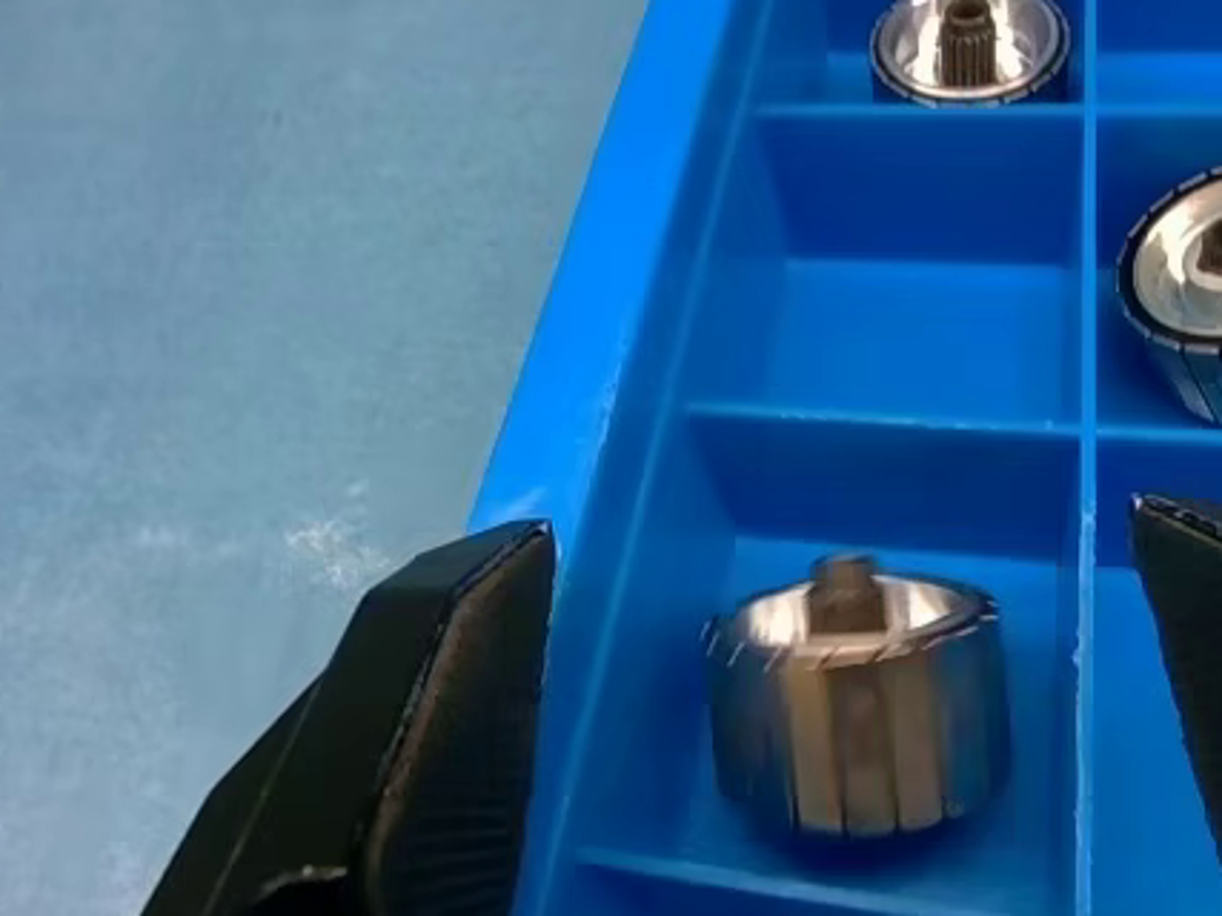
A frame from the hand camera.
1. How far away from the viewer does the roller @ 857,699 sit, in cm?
Depth: 13 centimeters.
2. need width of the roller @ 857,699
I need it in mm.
Close to 37 millimeters.
